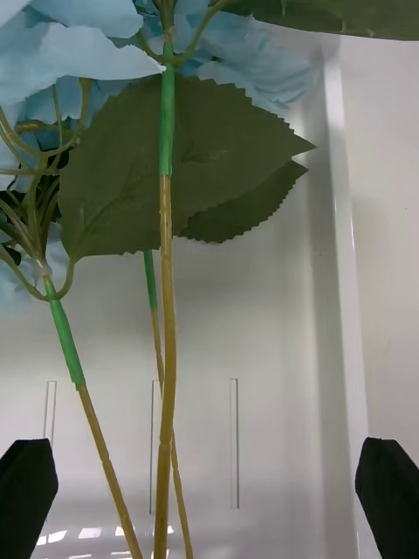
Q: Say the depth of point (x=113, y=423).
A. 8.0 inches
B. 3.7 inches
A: A.
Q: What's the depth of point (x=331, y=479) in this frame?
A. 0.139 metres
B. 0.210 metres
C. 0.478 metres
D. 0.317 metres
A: B.
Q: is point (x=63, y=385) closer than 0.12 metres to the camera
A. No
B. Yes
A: A.
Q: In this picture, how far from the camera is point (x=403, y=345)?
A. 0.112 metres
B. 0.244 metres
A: B.
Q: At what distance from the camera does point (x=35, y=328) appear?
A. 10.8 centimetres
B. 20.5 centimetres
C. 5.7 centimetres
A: B.
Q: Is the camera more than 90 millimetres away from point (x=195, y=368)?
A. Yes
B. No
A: A.
